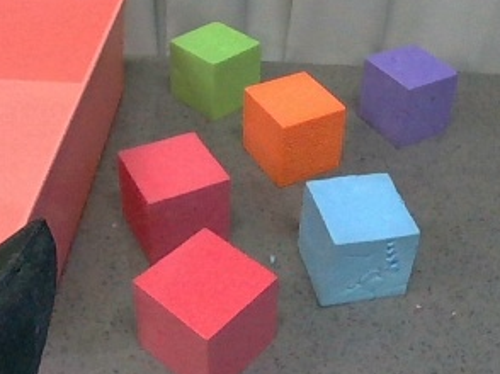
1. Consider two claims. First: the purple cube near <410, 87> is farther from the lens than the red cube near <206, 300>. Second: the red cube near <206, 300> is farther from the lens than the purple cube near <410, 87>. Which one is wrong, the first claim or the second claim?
The second claim.
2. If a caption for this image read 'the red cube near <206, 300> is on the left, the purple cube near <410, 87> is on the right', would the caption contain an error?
No.
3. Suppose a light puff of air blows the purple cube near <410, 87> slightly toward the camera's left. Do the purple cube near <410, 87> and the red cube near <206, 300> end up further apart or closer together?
Closer together.
